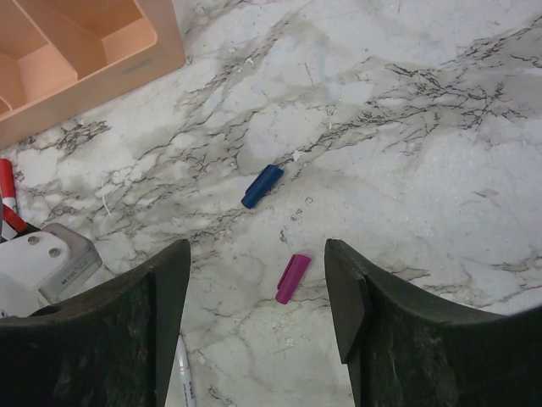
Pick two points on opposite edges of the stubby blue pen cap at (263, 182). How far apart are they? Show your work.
Physical size ≈ 4.1 cm
Edge pixels: (244, 205), (277, 167)
Size in the image = sqrt((277 - 244)^2 + (205 - 167)^2) = 50 px
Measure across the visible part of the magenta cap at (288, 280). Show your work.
Physical size ≈ 4.1 cm
Edge pixels: (278, 301), (303, 255)
Size in the image = sqrt((303 - 278)^2 + (301 - 255)^2) = 52 px
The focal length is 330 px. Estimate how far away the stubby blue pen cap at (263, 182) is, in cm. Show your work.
Depth = focal length * physical size / size in the image = 330 * 4.1 / 50 = 27.1 cm
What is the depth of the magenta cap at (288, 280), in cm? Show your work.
Depth = focal length * physical size / size in the image = 330 * 4.1 / 52 = 26.0 cm
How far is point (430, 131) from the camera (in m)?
0.237
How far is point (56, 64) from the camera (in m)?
0.308
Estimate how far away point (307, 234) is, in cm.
26.3
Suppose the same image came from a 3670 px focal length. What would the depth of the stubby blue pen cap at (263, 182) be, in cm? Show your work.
Depth = focal length * physical size / size in the image = 3670 * 4.1 / 50 = 300.9 cm
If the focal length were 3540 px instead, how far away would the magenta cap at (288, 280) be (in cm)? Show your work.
Depth = focal length * physical size / size in the image = 3540 * 4.1 / 52 = 279.1 cm
